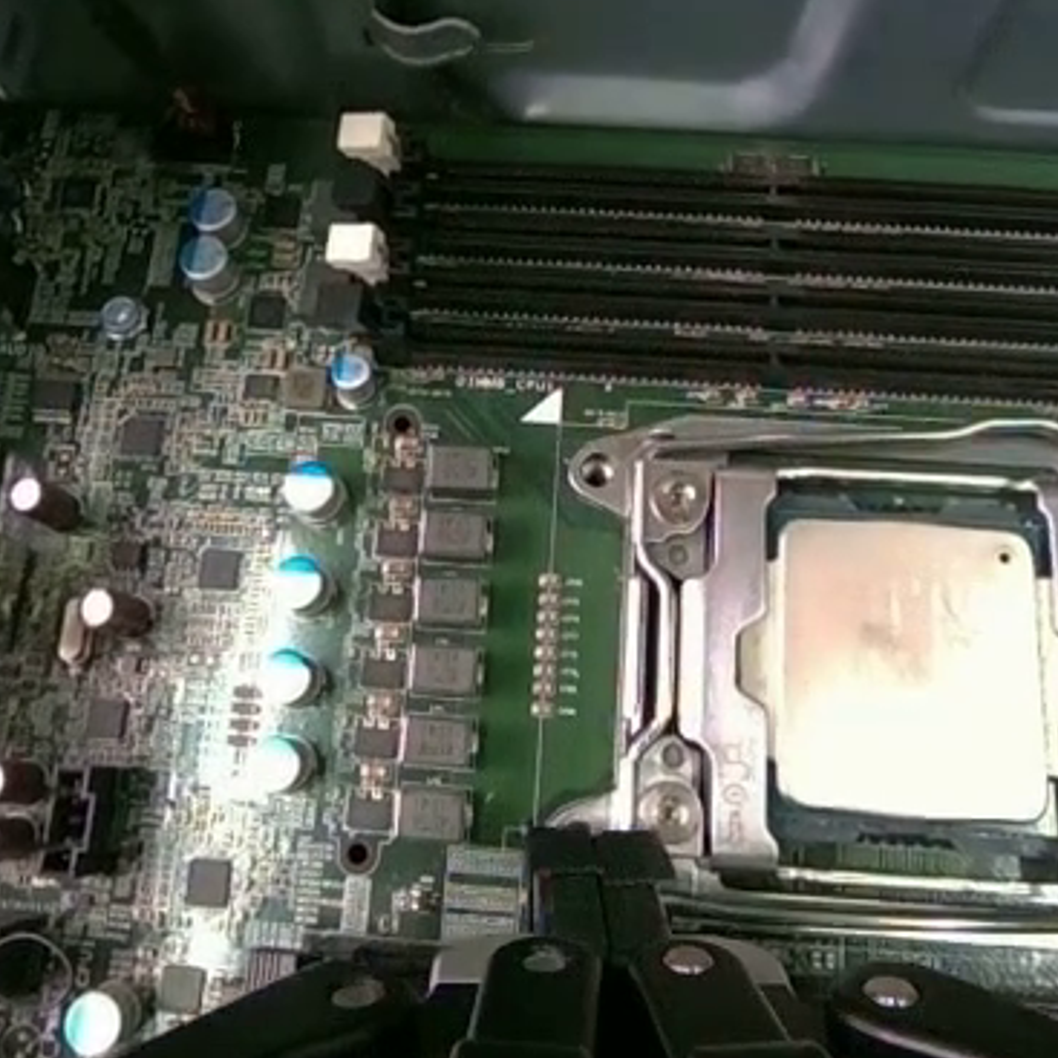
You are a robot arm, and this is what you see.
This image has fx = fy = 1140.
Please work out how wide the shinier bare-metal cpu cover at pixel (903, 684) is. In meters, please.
0.044

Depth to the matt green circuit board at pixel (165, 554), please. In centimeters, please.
18.2

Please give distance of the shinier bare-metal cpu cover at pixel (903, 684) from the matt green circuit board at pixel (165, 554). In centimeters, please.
11.5

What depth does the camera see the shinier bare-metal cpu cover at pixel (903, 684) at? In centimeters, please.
16.5

